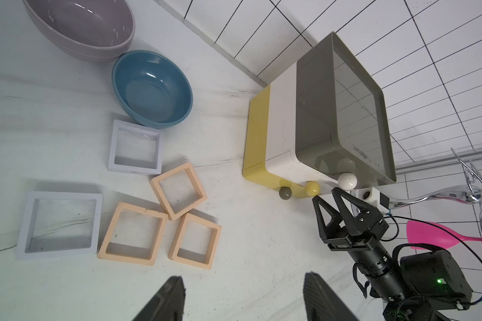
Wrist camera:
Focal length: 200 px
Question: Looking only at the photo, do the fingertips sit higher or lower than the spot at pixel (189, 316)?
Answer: In the photo, the fingertips appear higher than the spot at pixel (189, 316).

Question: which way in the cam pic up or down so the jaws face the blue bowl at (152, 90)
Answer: Move the hand up.

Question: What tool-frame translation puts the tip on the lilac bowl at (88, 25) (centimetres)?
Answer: The move is 22.5 cm left, 14.0 cm up and 29.4 cm forward.

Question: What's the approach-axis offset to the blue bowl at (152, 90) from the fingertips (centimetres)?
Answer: The blue bowl at (152, 90): 29.8 cm.

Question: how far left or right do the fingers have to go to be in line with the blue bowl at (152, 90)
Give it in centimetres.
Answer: Something like 14.7 cm left.

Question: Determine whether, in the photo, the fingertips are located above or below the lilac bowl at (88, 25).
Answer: The fingertips appear below the lilac bowl at (88, 25) in the photo.

